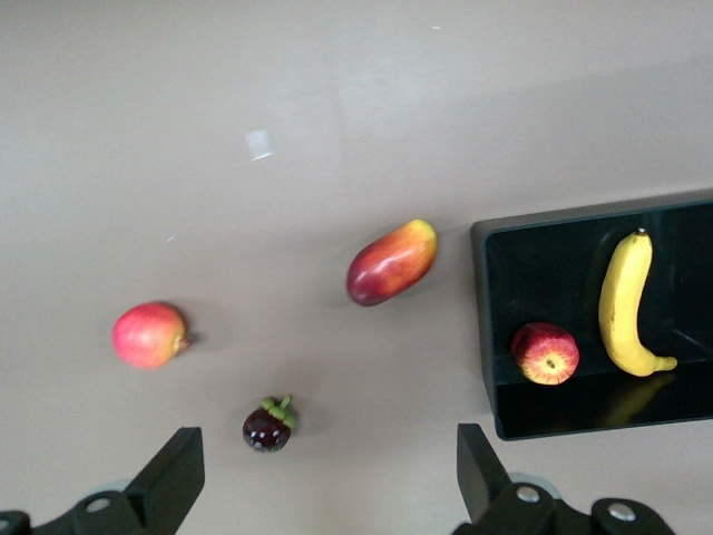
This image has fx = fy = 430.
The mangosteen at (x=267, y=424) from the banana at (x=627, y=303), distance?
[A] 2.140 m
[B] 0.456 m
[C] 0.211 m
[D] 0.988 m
[B] 0.456 m
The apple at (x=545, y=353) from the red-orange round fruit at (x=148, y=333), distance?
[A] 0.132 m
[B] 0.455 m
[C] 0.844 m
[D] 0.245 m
[B] 0.455 m
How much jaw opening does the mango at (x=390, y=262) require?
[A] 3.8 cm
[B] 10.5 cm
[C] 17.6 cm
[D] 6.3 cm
[D] 6.3 cm
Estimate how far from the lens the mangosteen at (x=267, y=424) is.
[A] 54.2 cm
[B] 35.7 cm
[A] 54.2 cm
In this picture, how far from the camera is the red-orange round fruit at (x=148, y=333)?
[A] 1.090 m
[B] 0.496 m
[B] 0.496 m
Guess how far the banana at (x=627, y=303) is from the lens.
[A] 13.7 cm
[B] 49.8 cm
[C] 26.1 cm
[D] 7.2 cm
[B] 49.8 cm
